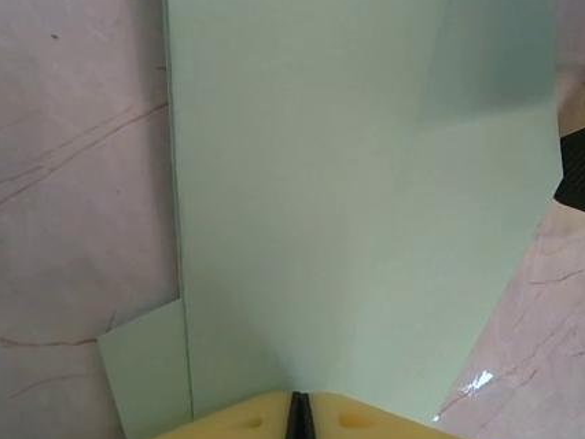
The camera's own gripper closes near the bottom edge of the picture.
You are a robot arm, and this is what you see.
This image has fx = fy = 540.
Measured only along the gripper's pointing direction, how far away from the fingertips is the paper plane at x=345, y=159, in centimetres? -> 2.1 centimetres
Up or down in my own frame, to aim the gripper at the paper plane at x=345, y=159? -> up
